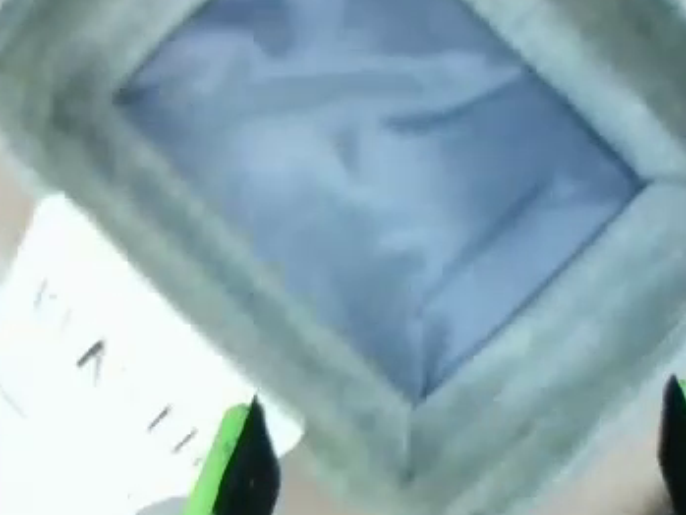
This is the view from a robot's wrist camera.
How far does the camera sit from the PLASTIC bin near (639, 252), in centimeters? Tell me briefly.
Measured from the camera, the PLASTIC bin near (639, 252) is 31.2 centimeters away.
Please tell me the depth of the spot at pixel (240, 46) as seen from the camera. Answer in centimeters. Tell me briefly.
Seen from the camera, the spot at pixel (240, 46) lies at a depth of 32.8 centimeters.
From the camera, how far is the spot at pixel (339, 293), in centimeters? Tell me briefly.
In this image, the depth of the spot at pixel (339, 293) is roughly 32.9 centimeters.
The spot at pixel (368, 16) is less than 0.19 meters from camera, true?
No
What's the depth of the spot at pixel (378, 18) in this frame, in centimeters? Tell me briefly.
The camera is separated from the spot at pixel (378, 18) by 32.8 centimeters.
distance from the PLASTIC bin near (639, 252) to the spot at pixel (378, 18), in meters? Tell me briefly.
Straight-line distance, the PLASTIC bin near (639, 252) to the spot at pixel (378, 18): 0.166 meters.
